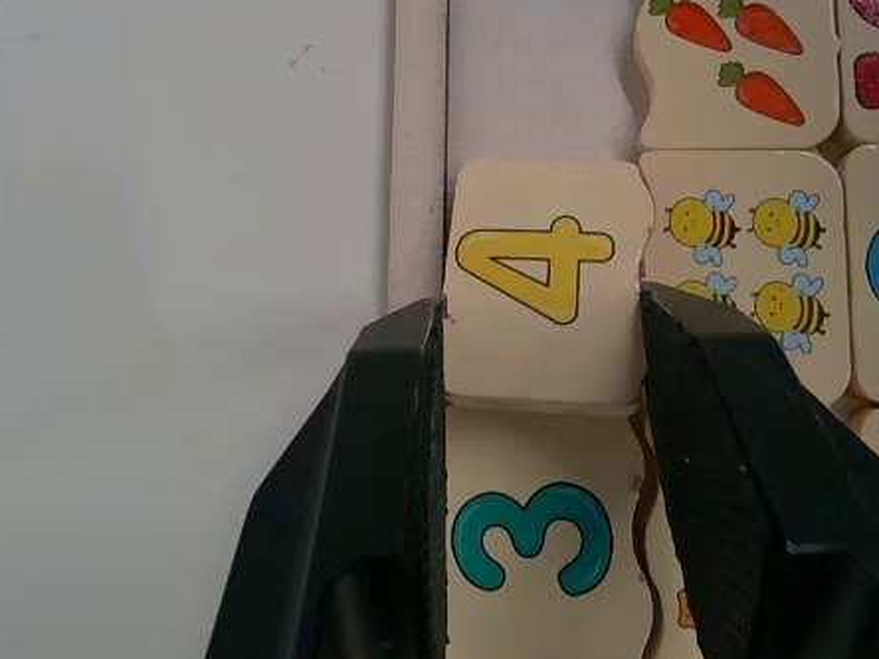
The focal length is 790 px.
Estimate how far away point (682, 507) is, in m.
0.09
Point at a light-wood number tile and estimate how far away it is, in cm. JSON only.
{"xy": [549, 236], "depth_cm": 10.8}
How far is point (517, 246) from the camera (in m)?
0.11
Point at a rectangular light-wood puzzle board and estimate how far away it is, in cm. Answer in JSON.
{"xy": [786, 88], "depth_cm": 11.8}
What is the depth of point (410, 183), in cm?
12.7
